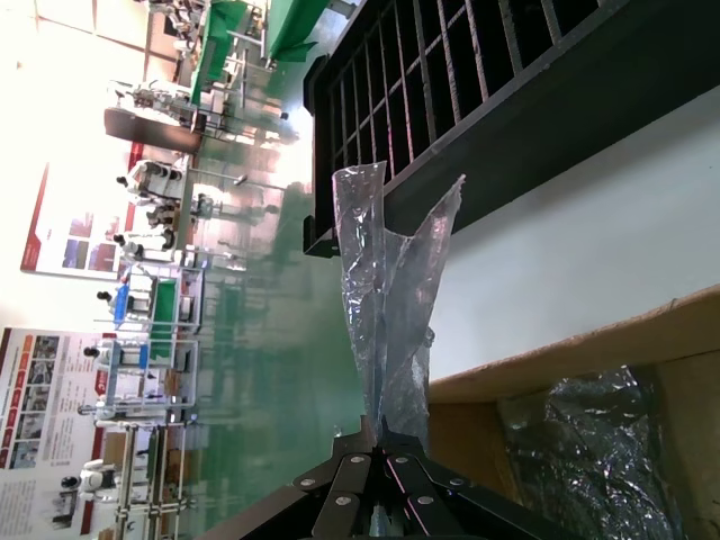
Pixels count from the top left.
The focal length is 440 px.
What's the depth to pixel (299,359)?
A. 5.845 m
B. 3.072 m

B

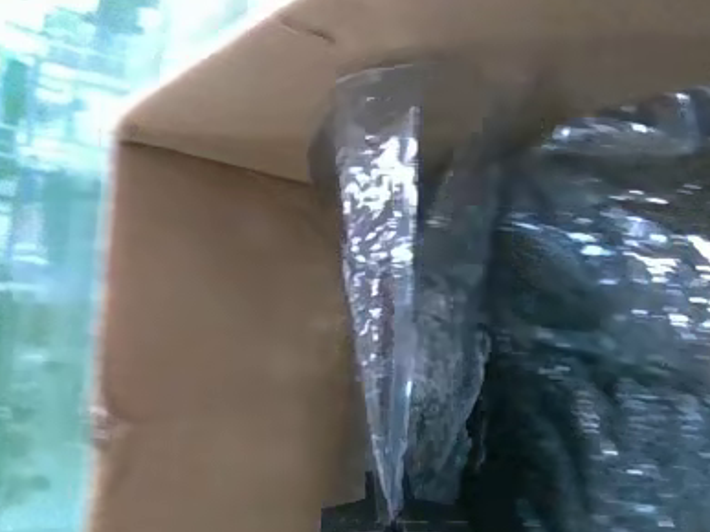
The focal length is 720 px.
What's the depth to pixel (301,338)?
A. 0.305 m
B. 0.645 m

A

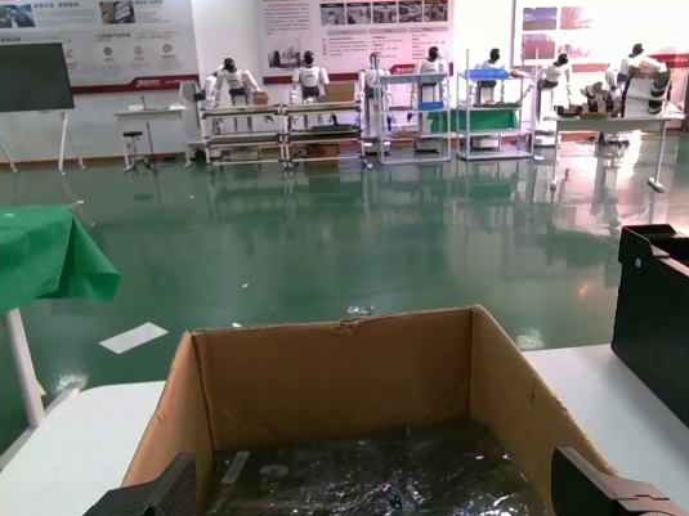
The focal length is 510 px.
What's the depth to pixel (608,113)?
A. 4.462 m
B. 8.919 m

A

